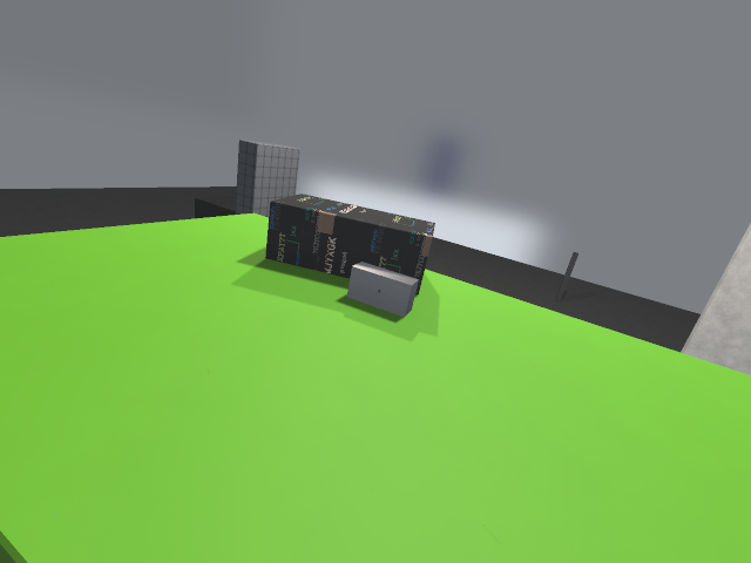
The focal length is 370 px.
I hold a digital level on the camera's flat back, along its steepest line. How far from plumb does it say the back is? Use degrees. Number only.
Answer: 20
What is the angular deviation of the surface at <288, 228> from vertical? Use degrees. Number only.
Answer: 0
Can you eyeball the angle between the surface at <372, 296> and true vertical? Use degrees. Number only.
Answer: 1
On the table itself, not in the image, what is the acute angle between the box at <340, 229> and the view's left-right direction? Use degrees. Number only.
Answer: 11
